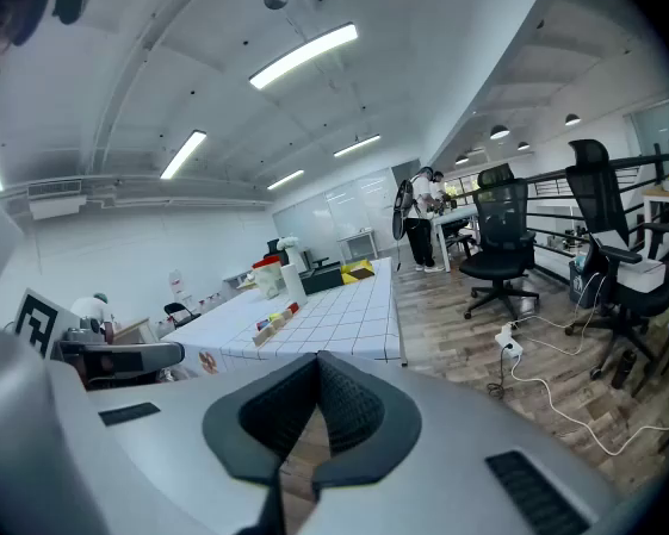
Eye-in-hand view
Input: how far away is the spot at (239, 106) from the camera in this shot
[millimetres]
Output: about 2343 millimetres
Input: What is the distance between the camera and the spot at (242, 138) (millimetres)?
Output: about 3238 millimetres
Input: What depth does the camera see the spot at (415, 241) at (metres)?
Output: about 2.556 metres
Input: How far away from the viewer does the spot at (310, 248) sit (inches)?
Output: about 226.8 inches
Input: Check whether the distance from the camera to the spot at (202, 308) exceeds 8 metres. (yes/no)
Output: no
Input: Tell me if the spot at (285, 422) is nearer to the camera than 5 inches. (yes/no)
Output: yes
